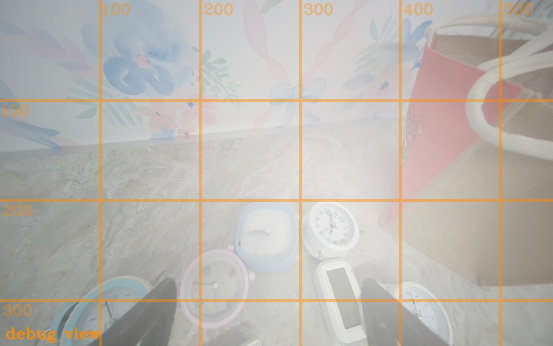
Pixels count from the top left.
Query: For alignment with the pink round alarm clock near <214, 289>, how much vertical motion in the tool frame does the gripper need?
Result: 14.4 centimetres down.
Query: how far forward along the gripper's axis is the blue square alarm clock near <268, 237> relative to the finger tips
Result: 15.2 centimetres.
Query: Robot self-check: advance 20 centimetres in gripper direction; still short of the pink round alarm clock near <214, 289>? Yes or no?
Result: No.
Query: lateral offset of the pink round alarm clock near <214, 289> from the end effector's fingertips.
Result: 7.4 centimetres left.
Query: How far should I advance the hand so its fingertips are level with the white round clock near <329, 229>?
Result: 17.4 centimetres.
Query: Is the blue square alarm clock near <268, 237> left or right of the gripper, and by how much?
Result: 0.6 centimetres left.
